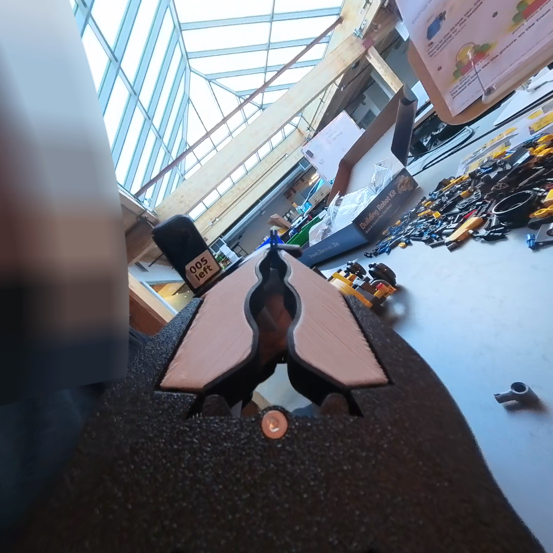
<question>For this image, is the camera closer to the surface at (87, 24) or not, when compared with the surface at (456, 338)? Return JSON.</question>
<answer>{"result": false}</answer>
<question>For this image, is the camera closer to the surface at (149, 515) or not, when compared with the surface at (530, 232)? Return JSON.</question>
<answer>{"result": true}</answer>
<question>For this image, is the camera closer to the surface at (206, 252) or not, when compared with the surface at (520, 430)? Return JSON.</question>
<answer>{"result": false}</answer>
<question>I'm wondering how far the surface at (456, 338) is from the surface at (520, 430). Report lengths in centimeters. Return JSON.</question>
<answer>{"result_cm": 7.2}</answer>
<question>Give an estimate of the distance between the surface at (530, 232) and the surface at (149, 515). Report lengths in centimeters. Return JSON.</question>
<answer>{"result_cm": 29.7}</answer>
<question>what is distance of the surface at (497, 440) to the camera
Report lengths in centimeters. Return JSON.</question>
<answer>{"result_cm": 11.4}</answer>
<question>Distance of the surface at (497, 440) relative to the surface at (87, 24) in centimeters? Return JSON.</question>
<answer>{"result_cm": 561.0}</answer>
